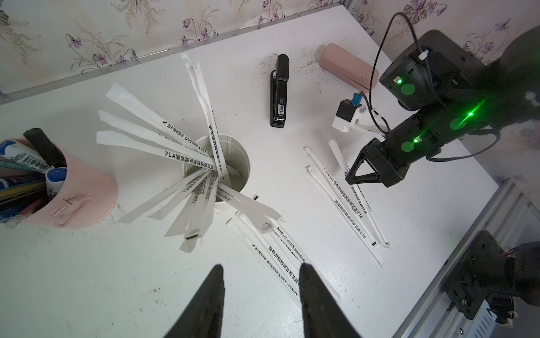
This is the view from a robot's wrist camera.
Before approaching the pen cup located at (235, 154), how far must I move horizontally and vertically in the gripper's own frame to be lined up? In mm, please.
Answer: left 51 millimeters, down 35 millimeters
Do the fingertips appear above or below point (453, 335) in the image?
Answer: above
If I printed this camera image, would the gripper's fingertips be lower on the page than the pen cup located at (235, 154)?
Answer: yes
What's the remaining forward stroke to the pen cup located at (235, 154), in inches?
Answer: about 8.8 inches
